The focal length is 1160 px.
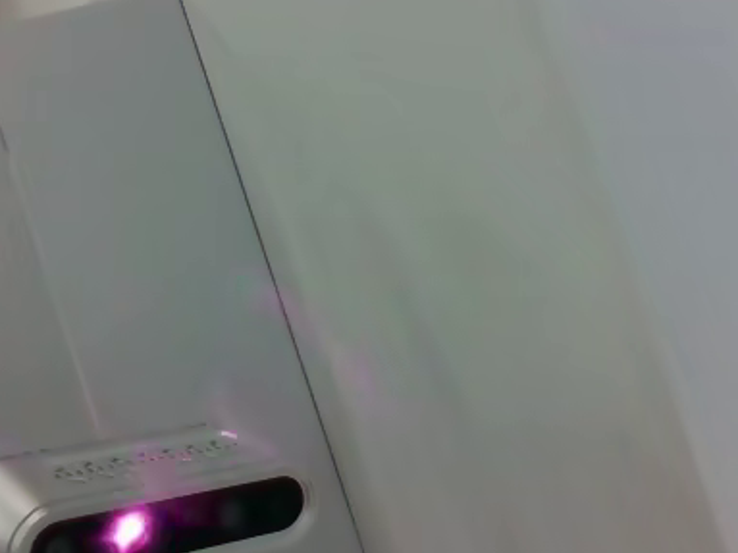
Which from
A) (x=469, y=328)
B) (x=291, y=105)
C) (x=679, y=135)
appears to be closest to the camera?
(x=679, y=135)

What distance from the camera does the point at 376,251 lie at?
1.199 metres

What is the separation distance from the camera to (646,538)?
0.886m

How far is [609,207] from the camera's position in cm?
80.2

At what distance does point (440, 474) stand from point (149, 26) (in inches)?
29.47

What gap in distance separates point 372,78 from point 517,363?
0.308m

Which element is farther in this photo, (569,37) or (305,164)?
(305,164)

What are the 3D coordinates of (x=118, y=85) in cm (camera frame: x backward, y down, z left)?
(-153.8, -25.2, 33.1)

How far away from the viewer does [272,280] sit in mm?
1525

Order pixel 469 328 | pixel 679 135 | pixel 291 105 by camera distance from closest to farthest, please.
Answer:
pixel 679 135 < pixel 469 328 < pixel 291 105

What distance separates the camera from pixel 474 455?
111.1 centimetres

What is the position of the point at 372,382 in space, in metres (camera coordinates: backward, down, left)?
(-1.300, 0.118, -0.004)

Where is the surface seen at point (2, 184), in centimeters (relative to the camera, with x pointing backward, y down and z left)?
(-148.6, -11.8, 46.5)

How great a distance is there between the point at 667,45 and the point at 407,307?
52.3 centimetres

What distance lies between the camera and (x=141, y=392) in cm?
146.4

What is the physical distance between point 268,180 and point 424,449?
41.9cm

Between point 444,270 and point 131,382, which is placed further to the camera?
point 131,382

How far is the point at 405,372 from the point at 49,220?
548 mm

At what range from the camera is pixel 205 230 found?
1515 mm

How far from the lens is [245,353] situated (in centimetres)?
149.3

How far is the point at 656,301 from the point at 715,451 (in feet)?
0.348

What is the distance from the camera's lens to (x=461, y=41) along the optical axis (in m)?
0.927

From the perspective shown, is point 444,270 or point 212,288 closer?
point 444,270
